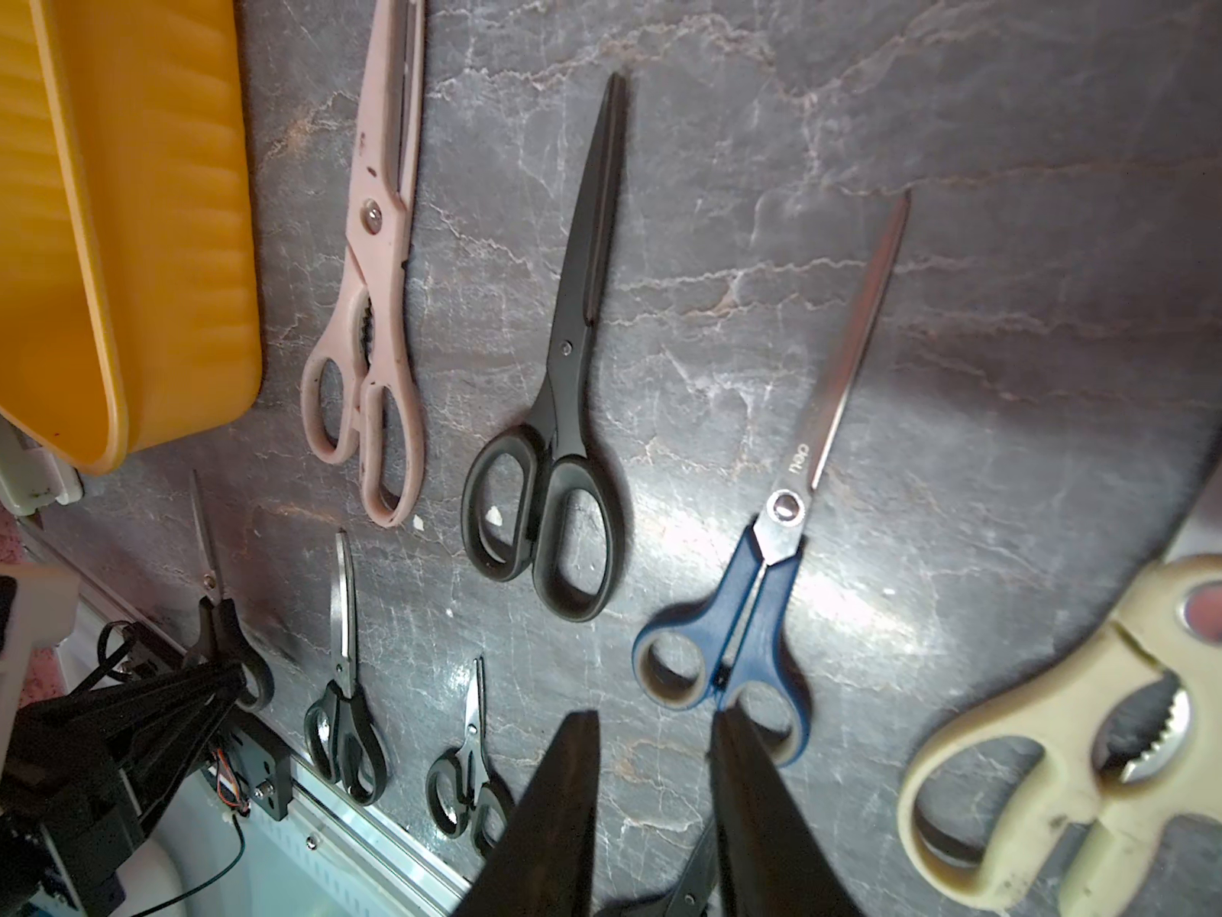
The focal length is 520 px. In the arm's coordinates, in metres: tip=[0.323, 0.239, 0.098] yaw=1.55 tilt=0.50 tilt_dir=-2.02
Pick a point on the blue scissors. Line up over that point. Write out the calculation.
Blue scissors: at (771, 545)
Where the gripper would land: (761, 560)
Offset right in the image: about 0.002 m
Offset up in the image: about 0.005 m
Image right, in the arm's axes = (cos(yaw), sin(yaw)) = (cos(1.55), sin(1.55)) = (0.021, 1.000)
Image up, in the arm's axes = (-sin(yaw), cos(yaw)) = (-1.000, 0.021)
Move = offset right * image right + offset up * image up = 0.002 * (0.021, 1.000) + 0.005 * (-1.000, 0.021) = (-0.005, 0.002) m
Goal = tip + move = (0.323, 0.239) + (-0.005, 0.002) = (0.318, 0.241) m
Length of the move = sqrt((-0.005)^2 + 0.002^2) = 0.005 m
Lined up before the move (within 0.02 m)? 0.005 < 0.02, so yes
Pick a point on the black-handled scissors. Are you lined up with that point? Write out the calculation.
Black-handled scissors: at (541, 444)
Where the gripper would land: (761, 560)
Offset right in the image: about -0.084 m
Offset up in the image: about 0.026 m
Image right, in the arm's axes = (cos(yaw), sin(yaw)) = (cos(1.55), sin(1.55)) = (0.021, 1.000)
Image up, in the arm's axes = (-sin(yaw), cos(yaw)) = (-1.000, 0.021)
Move = offset right * image right + offset up * image up = -0.084 * (0.021, 1.000) + 0.026 * (-1.000, 0.021) = (-0.028, -0.083) m
Goal = tip + move = (0.323, 0.239) + (-0.028, -0.083) = (0.295, 0.156) m
Length of the move = sqrt((-0.028)^2 + (-0.083)^2) = 0.088 m
Lined up (within 0.02 m)? 0.088 >= 0.02, so no
